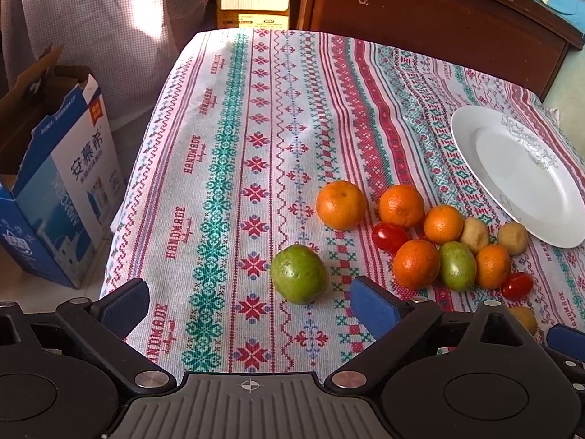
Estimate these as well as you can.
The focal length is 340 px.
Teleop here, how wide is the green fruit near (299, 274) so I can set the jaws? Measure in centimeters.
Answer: 2.8 centimeters
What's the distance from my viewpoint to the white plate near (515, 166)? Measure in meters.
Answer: 0.287 meters
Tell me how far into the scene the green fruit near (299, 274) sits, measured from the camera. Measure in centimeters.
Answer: 17.0 centimeters
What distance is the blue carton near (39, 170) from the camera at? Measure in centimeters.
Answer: 36.5 centimeters
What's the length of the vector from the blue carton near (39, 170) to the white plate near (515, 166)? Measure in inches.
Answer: 22.3 inches
